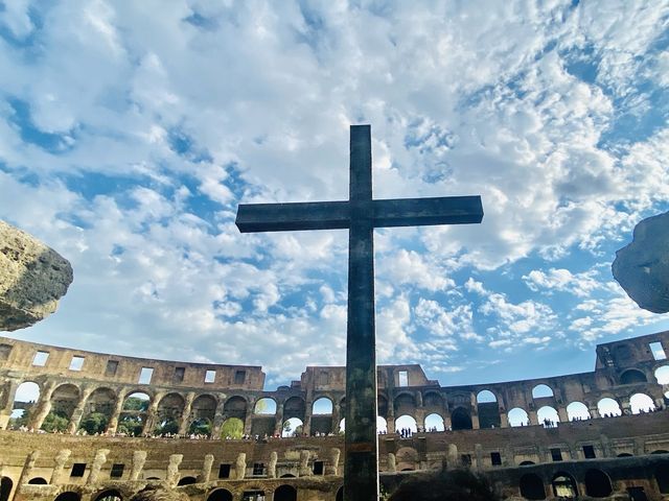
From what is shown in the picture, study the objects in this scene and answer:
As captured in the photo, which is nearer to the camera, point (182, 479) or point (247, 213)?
point (247, 213)

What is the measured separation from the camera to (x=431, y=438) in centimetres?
3216

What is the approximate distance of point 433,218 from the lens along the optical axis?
24.6 ft

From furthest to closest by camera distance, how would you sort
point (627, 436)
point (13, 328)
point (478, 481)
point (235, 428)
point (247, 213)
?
point (235, 428) → point (627, 436) → point (13, 328) → point (247, 213) → point (478, 481)

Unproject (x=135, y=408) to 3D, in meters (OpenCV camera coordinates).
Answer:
(-21.63, 17.20, 45.19)

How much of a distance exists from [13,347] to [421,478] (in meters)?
42.0

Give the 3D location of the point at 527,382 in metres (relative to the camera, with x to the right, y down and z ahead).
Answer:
(17.33, 11.88, 37.38)

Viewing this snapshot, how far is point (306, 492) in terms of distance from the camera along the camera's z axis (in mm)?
22359

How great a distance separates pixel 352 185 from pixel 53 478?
28.7 metres

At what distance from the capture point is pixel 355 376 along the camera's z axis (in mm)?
6133

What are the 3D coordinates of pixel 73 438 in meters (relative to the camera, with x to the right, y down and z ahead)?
(-18.44, 13.34, 29.41)

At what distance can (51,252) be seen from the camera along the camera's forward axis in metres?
10.8

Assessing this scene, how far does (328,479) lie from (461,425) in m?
22.1

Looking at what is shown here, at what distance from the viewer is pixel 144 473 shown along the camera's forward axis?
29.2 meters

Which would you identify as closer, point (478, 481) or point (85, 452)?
point (478, 481)

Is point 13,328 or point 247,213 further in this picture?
point 13,328

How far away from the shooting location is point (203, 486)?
74.1 feet

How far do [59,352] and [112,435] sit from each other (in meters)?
9.99

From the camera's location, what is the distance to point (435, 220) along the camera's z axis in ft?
24.6

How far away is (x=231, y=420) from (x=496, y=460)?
2783 cm

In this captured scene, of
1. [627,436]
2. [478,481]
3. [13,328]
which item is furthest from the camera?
[627,436]

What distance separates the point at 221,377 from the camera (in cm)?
3978

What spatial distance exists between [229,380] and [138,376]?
8104 mm
